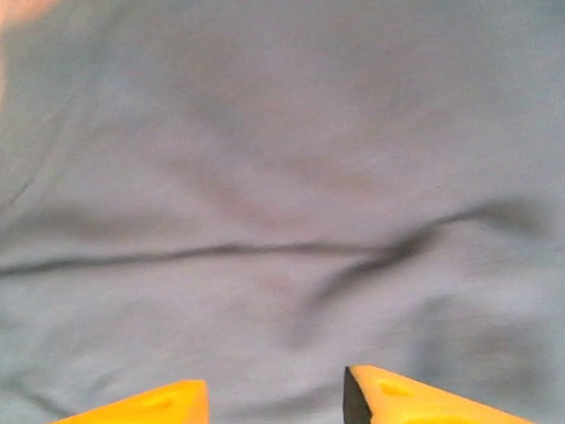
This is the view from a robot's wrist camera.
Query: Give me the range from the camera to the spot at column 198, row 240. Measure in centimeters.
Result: 15.9 centimeters.
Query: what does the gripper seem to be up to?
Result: probably handling some cloth
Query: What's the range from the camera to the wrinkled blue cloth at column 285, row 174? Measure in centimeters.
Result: 15.3 centimeters.
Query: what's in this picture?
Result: a close-up of wrinkled greyish-blue fabric, with two orange gripper fingertips at the bottom edge and a bit of something pinkish-orange in the top left corner.
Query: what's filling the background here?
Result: creased grey-blue fabric
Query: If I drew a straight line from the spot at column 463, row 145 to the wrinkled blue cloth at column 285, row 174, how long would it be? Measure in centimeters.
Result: 5.9 centimeters.
